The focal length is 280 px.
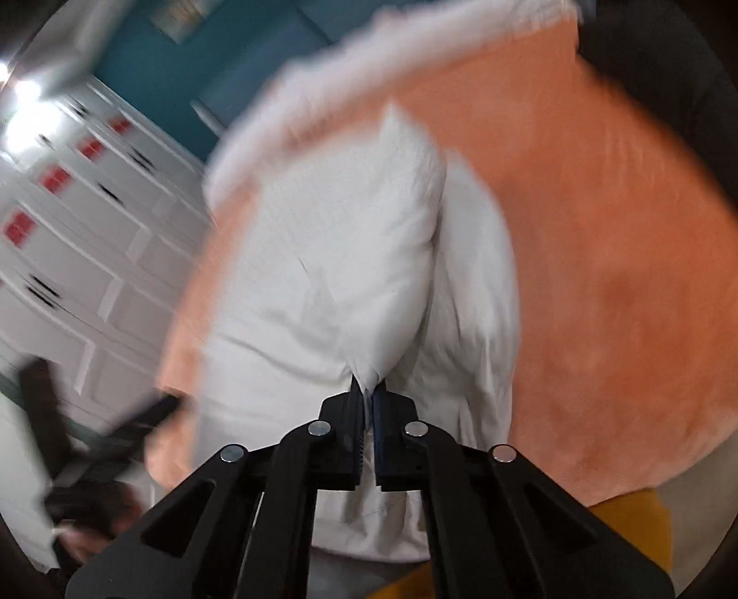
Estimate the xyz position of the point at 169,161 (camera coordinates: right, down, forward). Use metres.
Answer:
(-1.522, -1.049, 1.573)

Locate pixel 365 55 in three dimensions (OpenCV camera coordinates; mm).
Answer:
(-13, -737, 626)

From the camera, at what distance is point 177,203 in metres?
1.576

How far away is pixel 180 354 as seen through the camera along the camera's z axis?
0.628 metres

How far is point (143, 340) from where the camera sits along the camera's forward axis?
44.17 inches

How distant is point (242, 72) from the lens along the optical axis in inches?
48.27

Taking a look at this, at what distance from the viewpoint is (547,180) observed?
23.0 centimetres

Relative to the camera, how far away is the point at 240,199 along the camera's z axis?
1066mm

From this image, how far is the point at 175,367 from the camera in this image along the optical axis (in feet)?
1.999

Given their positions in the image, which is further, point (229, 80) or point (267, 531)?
point (229, 80)

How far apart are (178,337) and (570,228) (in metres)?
0.915

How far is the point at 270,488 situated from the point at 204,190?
2358mm

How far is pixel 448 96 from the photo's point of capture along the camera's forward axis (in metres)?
0.467

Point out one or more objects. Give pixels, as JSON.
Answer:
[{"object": "white garment", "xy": [350, 257]}]

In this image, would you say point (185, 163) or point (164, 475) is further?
point (185, 163)

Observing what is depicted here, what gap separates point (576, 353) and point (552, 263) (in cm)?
7.7

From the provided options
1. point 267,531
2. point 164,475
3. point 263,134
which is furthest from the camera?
point 263,134

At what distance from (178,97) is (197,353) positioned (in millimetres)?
2019
